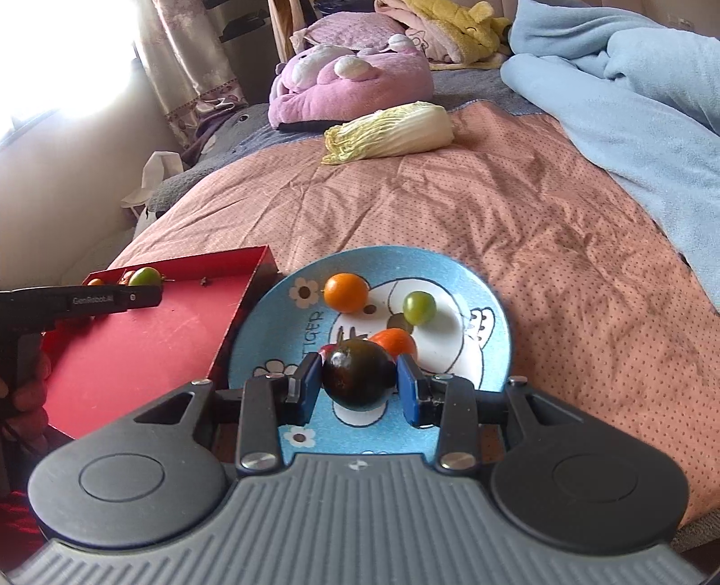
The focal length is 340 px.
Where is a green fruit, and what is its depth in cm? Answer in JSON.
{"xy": [418, 305], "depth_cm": 25.5}
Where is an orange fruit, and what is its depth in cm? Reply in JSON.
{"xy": [346, 291], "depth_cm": 27.7}
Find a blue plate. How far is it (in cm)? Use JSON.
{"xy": [466, 340], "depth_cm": 24.3}
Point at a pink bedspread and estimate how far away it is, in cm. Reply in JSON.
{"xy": [616, 327], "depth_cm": 19.7}
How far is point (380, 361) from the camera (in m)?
0.129
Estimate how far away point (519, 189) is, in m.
0.360
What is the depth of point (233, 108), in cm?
133.2
